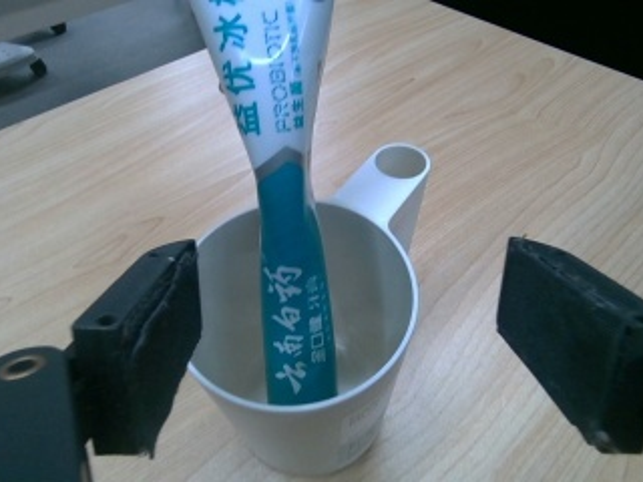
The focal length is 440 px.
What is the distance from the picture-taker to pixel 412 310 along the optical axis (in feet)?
0.416

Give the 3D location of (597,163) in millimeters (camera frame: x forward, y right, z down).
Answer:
(308, 192, -54)

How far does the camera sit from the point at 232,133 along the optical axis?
0.344 metres

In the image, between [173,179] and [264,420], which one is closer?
[264,420]

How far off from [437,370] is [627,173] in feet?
0.669

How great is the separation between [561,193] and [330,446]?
0.235 m

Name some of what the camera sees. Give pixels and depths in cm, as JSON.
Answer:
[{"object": "white cup", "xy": [306, 432], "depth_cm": 12.6}, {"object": "hollow handle", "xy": [396, 179], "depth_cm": 16.4}]

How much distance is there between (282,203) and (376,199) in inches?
2.06

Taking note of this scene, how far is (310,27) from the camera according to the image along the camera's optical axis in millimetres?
106

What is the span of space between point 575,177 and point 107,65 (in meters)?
1.736

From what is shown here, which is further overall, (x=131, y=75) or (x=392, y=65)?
(x=131, y=75)

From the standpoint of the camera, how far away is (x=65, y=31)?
5.886ft

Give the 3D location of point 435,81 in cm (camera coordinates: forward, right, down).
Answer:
(38.3, 9.8, -13.9)

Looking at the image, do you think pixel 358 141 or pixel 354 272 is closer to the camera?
pixel 354 272

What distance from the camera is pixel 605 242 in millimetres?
264

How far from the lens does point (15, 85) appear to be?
5.018 feet

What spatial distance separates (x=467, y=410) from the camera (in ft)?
0.669

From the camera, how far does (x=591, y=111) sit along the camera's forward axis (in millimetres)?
346
